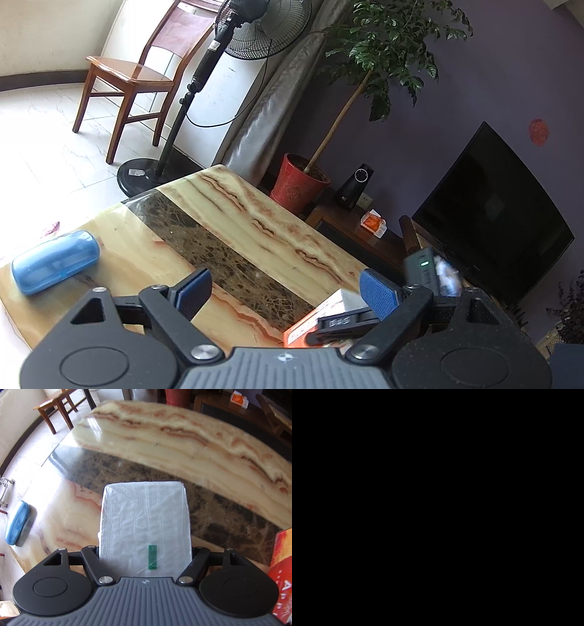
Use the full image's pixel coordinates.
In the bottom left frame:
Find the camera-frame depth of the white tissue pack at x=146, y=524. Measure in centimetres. Around 10.5 cm.
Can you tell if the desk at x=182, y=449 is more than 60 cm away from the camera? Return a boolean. false
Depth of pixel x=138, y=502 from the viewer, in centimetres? It's about 11.3 cm away.
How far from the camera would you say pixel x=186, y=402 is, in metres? Maybe 0.709 m.
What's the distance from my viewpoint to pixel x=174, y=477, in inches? It's roughly 10.7 in from the lens.
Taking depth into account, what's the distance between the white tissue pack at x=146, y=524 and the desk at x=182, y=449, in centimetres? Roughly 26.0 cm in a straight line.
